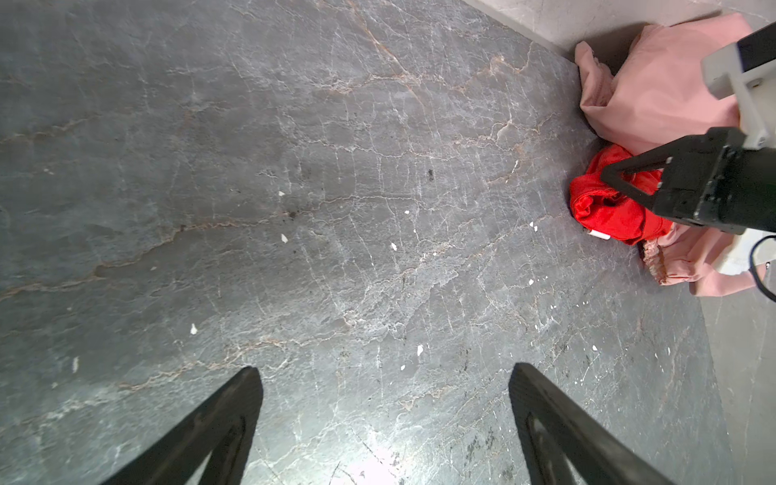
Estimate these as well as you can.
Operator: If this photo were cut into a left photo and a right photo, which one, left or right, would the red fabric at [604, 211] mostly be missing from?
[A] left
[B] right
Robot: [A] left
Operator: If a marble started at the red fabric at [604, 211] and rolled straight toward the right edge of the photo, would it cross the photo's centre line?
[A] no
[B] yes
Robot: [A] no
